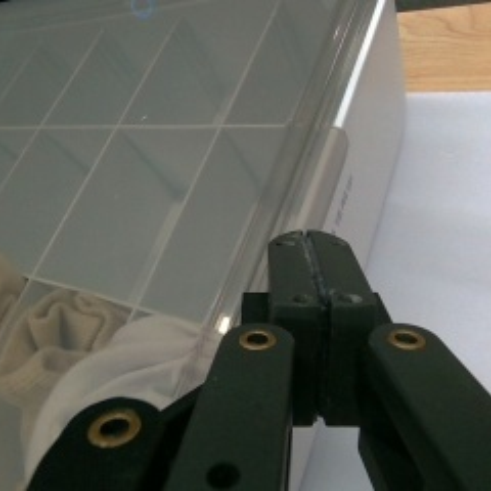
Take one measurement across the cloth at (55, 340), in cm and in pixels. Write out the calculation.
Actual span ~ 4.3 cm
Edges: (6, 399), (93, 296)
Span in pixels = sqrt((93 - 6)**2 + (399 - 296)**2) = 135 px
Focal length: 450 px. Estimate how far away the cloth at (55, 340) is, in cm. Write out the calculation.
Distance from the camera = focal length * actual span / span in pixels = 450 * 4.3 / 135 = 14.3 cm
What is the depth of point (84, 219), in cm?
19.1
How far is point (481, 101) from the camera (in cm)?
20.5
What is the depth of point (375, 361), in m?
0.068
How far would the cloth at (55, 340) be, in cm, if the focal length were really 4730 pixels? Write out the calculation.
Distance from the camera = focal length * actual span / span in pixels = 4730 * 4.3 / 135 = 150.7 cm
